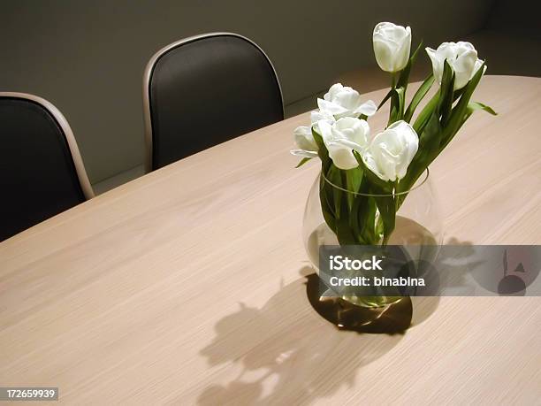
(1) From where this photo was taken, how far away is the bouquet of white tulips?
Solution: about 1.2 metres
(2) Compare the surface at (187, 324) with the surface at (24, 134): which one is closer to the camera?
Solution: the surface at (187, 324)
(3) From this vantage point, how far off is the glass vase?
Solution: about 1.3 metres
